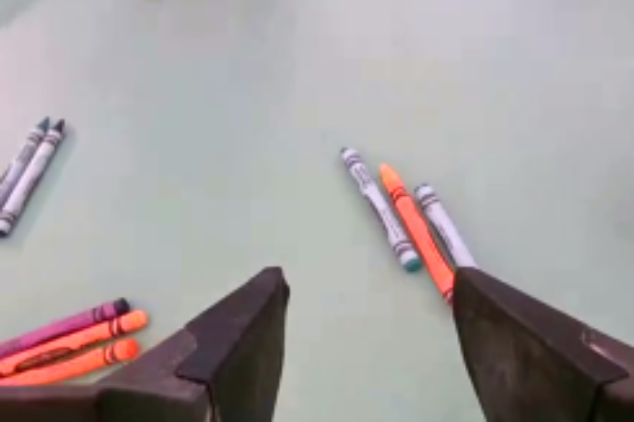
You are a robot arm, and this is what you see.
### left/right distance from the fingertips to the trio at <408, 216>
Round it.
right: 3 cm

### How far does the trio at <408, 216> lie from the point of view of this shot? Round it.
approx. 23 cm

